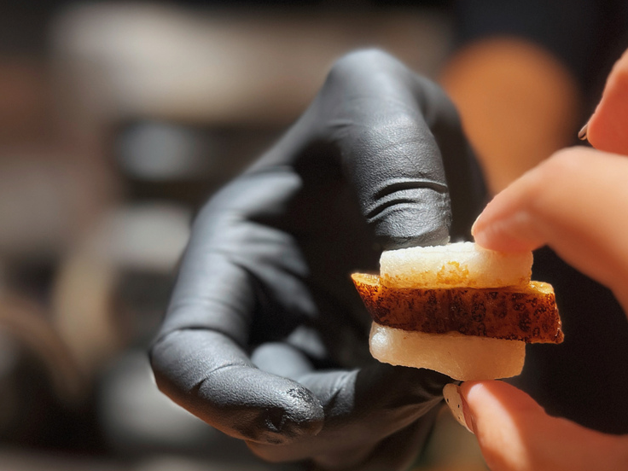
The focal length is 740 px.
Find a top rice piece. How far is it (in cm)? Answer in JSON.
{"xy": [454, 267], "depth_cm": 14.2}
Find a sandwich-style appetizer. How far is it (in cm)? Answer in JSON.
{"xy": [458, 311], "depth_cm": 14.6}
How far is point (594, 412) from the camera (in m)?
0.207
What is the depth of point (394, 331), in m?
0.153
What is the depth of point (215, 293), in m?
0.179
